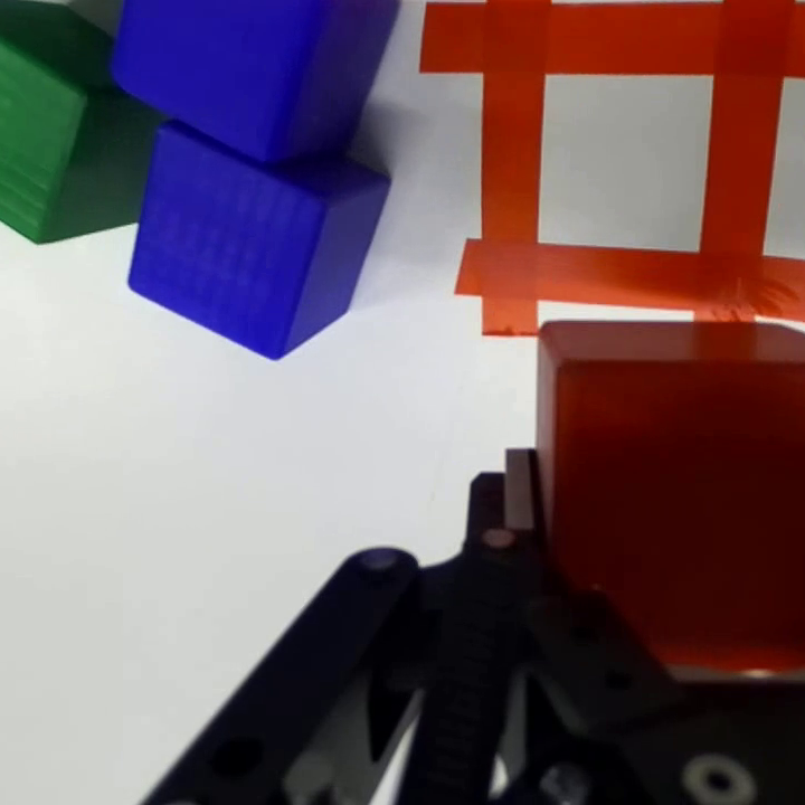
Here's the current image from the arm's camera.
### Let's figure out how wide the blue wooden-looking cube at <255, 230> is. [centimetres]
6.2 cm.

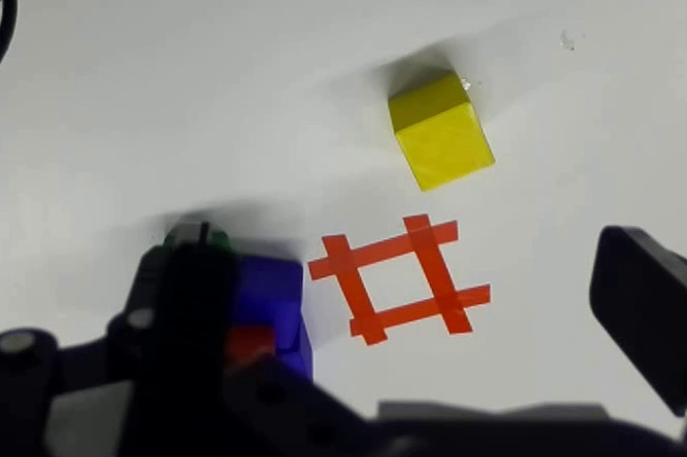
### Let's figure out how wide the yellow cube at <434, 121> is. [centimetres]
5.0 cm.

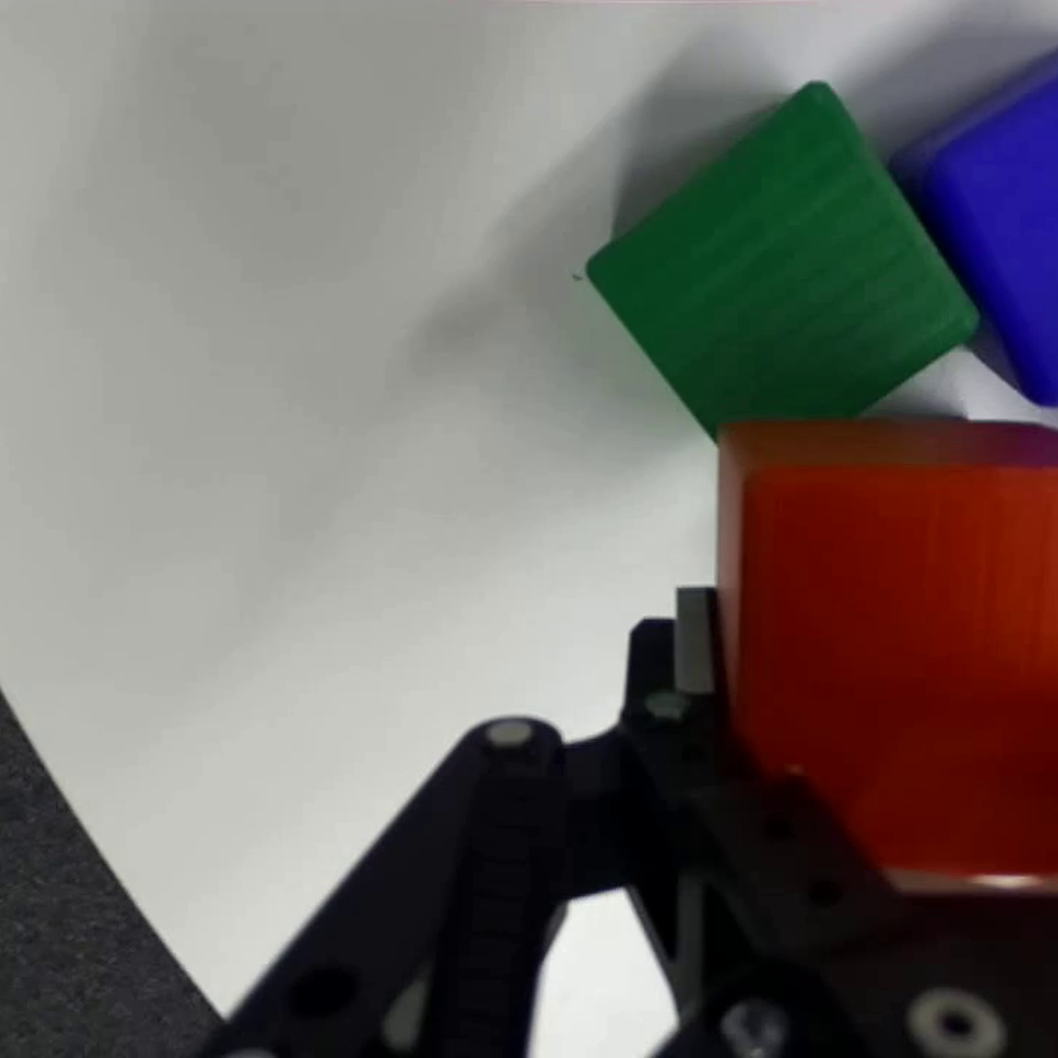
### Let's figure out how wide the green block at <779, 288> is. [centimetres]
4.9 cm.

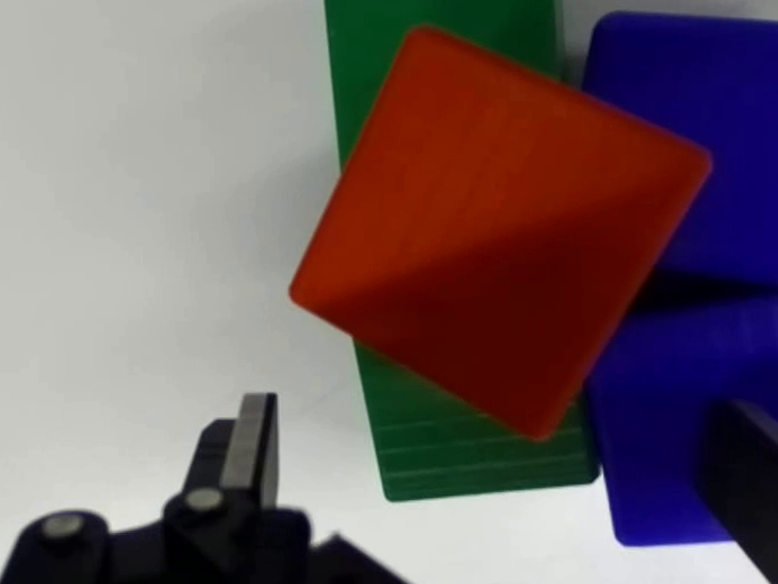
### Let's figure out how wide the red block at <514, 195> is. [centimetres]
4.9 cm.

